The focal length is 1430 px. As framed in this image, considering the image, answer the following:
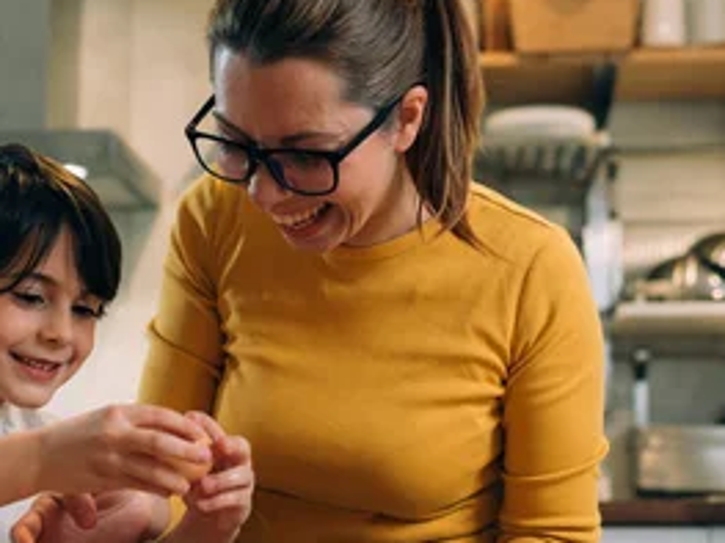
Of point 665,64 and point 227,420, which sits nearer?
point 227,420

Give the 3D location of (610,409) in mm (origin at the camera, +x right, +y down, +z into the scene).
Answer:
(567, 317, 3296)

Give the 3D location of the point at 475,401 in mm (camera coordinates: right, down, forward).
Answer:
(114, 131, 1450)

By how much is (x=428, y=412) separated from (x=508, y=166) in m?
1.92

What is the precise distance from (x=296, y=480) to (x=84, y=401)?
6.40 feet

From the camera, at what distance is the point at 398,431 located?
141cm

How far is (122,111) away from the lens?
137 inches

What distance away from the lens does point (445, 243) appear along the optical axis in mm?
1482

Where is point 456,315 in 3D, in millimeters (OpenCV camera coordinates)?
(94, 45, 1449)

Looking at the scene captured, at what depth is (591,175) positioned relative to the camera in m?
3.28

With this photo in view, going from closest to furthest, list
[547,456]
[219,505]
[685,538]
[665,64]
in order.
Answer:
1. [219,505]
2. [547,456]
3. [685,538]
4. [665,64]

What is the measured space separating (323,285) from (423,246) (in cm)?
11

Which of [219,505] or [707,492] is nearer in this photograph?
[219,505]

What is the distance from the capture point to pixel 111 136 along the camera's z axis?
2902 millimetres

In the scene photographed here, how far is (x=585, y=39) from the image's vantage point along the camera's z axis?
3.02 metres

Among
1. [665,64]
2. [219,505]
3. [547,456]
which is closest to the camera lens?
[219,505]

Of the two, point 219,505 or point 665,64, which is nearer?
point 219,505

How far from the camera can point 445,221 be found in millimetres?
1476

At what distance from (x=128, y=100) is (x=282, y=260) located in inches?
81.6

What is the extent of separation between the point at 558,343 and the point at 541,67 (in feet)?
5.72

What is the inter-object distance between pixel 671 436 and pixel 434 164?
1.72m

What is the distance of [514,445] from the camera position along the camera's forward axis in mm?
1443

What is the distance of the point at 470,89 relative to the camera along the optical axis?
1.48m
